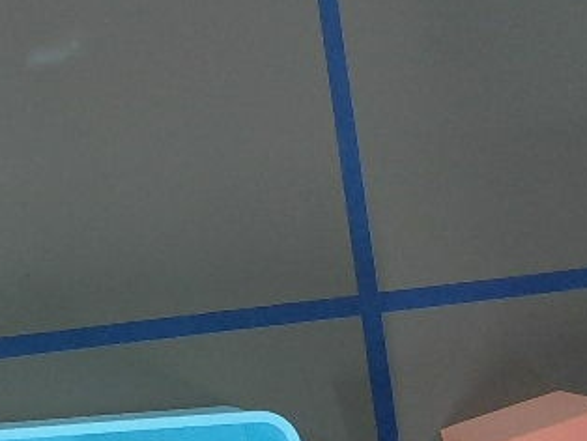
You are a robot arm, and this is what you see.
> How far do you reckon the surface at 578,118 is from the surface at 580,397? Give it in mm. Return JSON.
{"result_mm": 139}
> Measure how far the surface at 184,170 and the surface at 264,432 are from each other. Give it in mm. Return JSON.
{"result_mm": 138}
> What's the range from the camera to the surface at 184,170? Give it in mm. Return JSON.
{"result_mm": 428}
> What distance separates the surface at 159,163 from the camera? Give it in mm. Return JSON.
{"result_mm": 427}
> If I'm looking through this camera, how far away is the surface at 264,432? Give it in mm. Return JSON.
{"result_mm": 359}
> Using depth, how far is the surface at 90,92 from the surface at 6,238? Give it in mm. Return JSON.
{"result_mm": 84}
> camera to the surface at 90,92 distance pls
Give it in mm. Return JSON.
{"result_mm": 425}
> camera to the surface at 6,238 distance pls
Give it in mm. Return JSON.
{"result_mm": 412}
